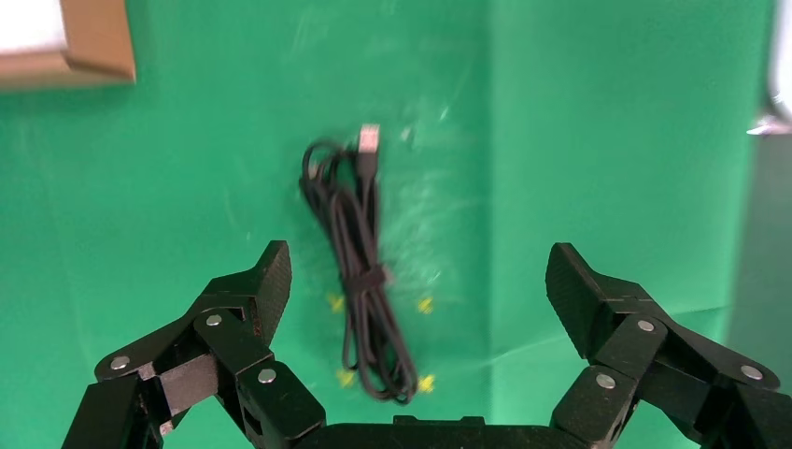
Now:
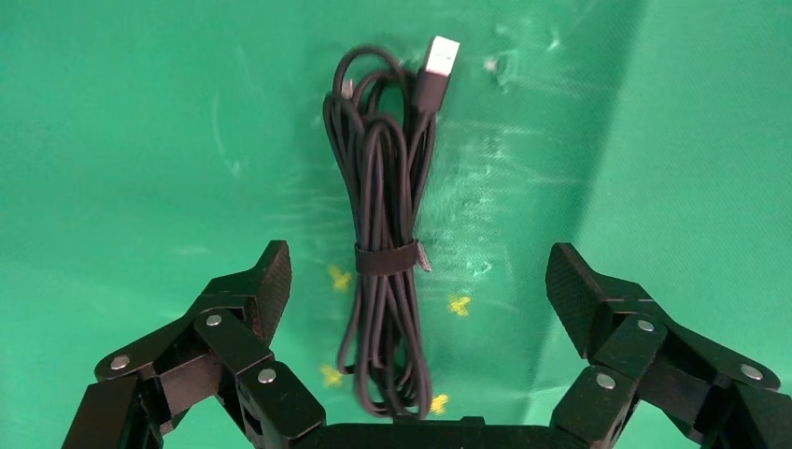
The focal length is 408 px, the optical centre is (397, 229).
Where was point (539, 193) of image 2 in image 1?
[458, 214]
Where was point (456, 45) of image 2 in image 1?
[377, 127]
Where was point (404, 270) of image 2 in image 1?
[377, 287]
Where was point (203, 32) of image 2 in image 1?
[209, 150]
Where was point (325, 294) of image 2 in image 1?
[326, 316]
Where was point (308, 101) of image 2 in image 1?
[289, 184]
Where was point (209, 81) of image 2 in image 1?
[218, 182]
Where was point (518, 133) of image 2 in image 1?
[434, 177]
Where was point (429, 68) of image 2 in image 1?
[363, 149]
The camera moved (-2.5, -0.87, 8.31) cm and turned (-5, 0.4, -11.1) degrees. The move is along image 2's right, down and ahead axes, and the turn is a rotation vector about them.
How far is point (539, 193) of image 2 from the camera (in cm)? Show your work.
In image 1: (458, 214)
Lens distortion: small
With the camera's turn undone = (458, 214) rotated by (5, -0.4, 11.1) degrees = (461, 190)
Disparity in x = 461 − 539 = -78 px
Pixels from centre = 461 − 397 = 64 px
Depth = (focal length × move right − pixels from centre × move ahead) ÷ disparity = (408 × (-2.5) − 64 × 8.31) ÷ (-78) = (-1020 − 531.84) ÷ (-78) = -1551.84 ÷ (-78) = 19.9 cm
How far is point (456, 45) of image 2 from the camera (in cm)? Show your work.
In image 1: (377, 127)
Lens distortion: small
With the camera's turn undone = (377, 127) rotated by (5, -0.4, 11.1) degrees = (398, 86)
Disparity in x = 398 − 456 = -58 px
Pixels from centre = 398 − 397 = 1 px
Depth = (focal length × move right − pixels from centre × move ahead) ÷ disparity = (408 × (-2.5) − 1 × 8.31) ÷ (-58) = (-1020 − 8.31) ÷ (-58) = -1028.31 ÷ (-58) = 17.7 cm
